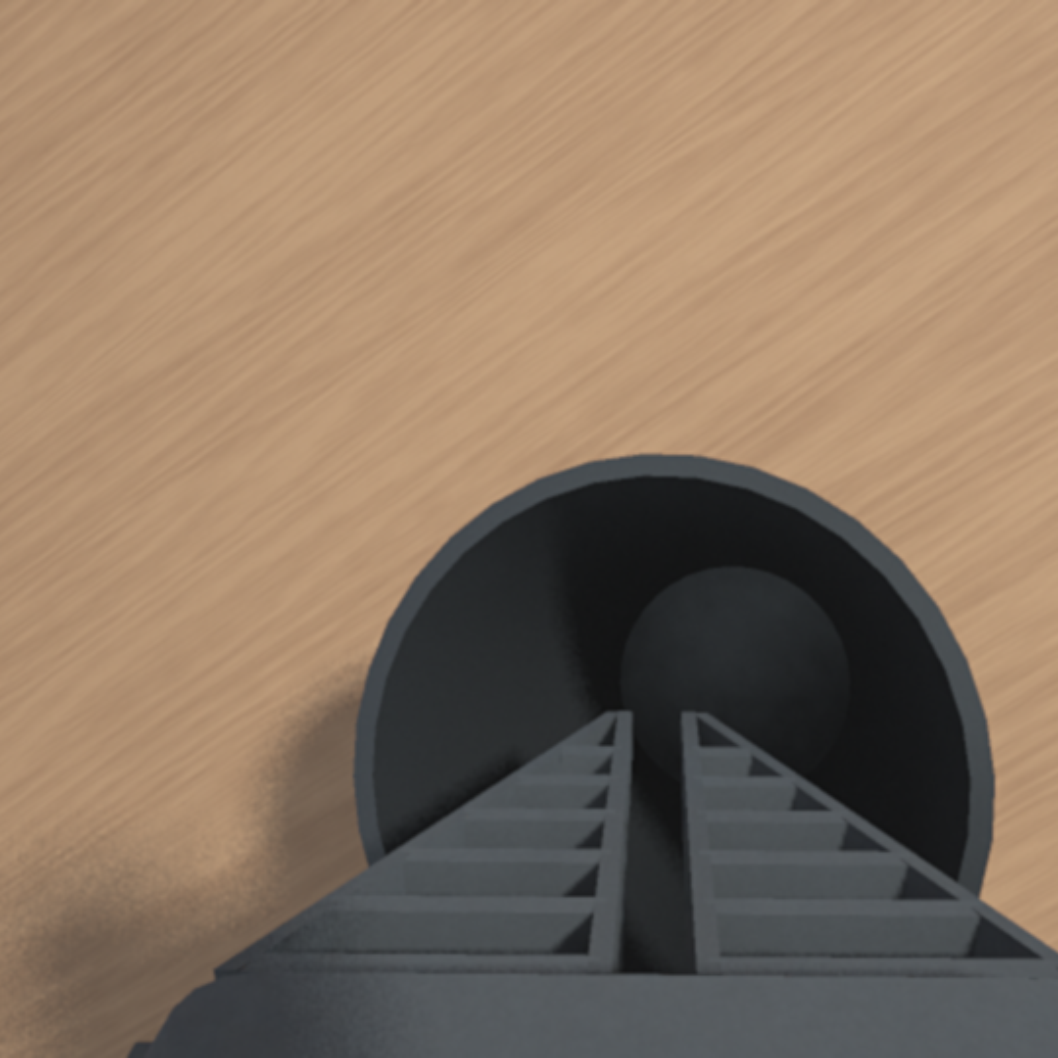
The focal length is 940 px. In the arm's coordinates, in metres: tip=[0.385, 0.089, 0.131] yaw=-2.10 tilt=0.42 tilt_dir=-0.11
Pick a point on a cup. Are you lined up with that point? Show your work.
Cup: at (663, 639)
Going straight down, the gripper lands at: (726, 659)
Gap right in the image ≈ -0.016 m
Gap up in the image ≈ 0.005 m
Image right, in the arm's axes = (cos(yaw), sin(yaw)) = (cos(-2.10), sin(-2.10)) = (-0.505, -0.863)
Image up, in the arm's axes = (-sin(yaw), cos(yaw)) = (0.863, -0.505)
Move = gap right × image right + gap up × image up = -0.016 × (-0.505, -0.863) + 0.005 × (0.863, -0.505) = (0.012, 0.011) m
New position = tip + move = (0.385, 0.089) + (0.012, 0.011) = (0.397, 0.100) m
Distance to move = √(0.012² + 0.011²) = 0.016 m
Lined up (within 0.02 m)? 0.016 < 0.02, so yes
